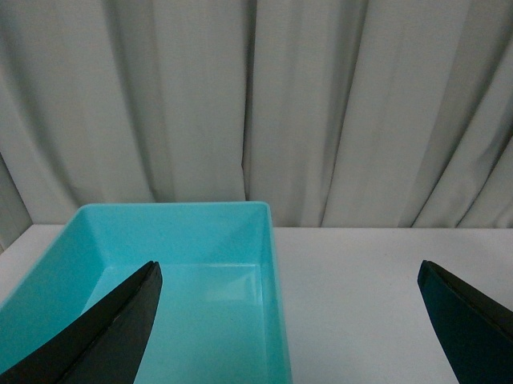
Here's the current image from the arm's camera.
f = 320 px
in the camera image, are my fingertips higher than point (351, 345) yes
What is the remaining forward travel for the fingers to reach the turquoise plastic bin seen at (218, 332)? 16.0 cm
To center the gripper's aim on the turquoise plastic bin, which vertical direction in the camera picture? down
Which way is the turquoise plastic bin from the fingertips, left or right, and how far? 5.2 cm to the left
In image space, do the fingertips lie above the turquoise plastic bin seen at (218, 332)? yes
